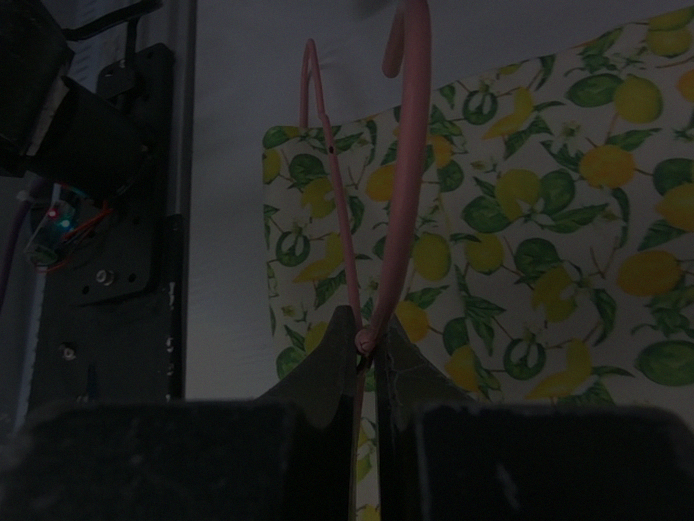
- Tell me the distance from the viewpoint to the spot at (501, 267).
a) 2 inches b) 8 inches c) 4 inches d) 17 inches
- b
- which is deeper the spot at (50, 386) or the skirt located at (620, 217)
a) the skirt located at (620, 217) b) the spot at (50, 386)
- b
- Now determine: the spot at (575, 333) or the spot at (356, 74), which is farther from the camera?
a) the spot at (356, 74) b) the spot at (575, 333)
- a
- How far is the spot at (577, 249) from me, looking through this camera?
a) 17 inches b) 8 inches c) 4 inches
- b
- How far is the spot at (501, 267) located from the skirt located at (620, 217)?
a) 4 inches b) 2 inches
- b
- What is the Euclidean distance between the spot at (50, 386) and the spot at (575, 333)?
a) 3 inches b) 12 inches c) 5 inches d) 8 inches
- b
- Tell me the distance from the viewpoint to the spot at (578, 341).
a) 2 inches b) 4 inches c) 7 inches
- c
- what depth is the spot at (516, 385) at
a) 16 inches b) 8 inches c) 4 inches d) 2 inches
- b
